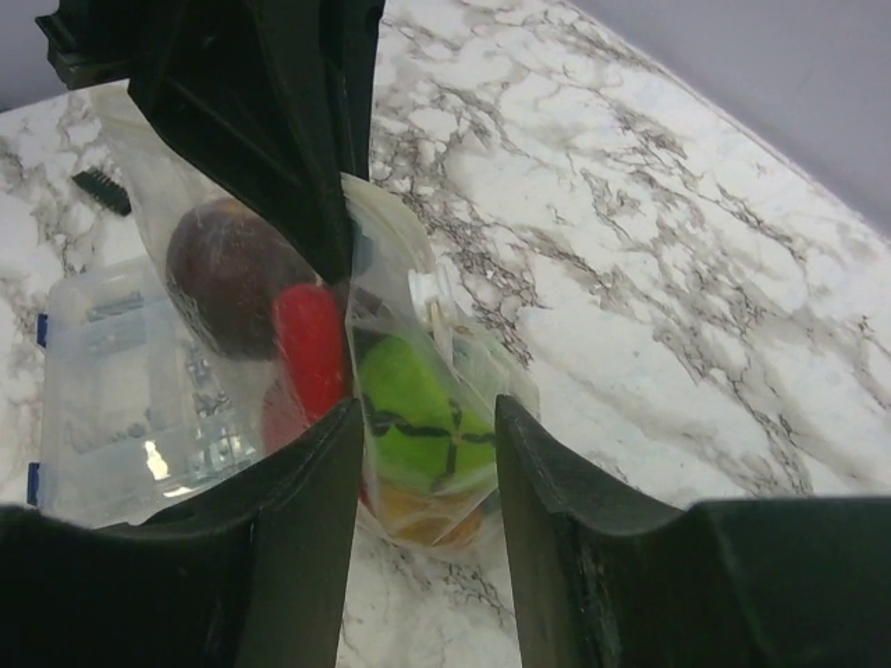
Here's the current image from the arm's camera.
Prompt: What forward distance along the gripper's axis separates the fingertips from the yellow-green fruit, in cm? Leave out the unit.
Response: 2.5

